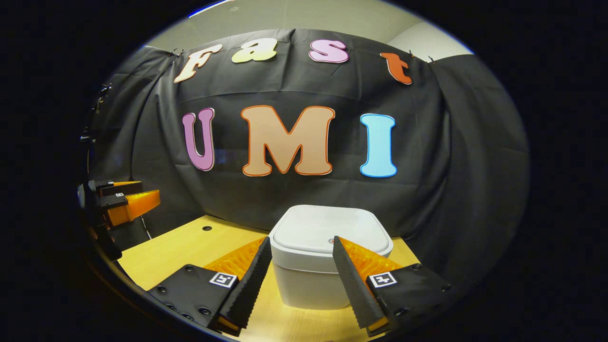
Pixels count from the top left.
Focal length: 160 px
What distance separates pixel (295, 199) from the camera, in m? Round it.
0.61
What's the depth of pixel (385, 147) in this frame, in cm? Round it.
54
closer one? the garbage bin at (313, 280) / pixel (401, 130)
garbage bin at (313, 280)
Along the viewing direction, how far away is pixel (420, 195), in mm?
526
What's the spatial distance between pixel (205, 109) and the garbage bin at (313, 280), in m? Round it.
0.76
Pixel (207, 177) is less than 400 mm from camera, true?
no
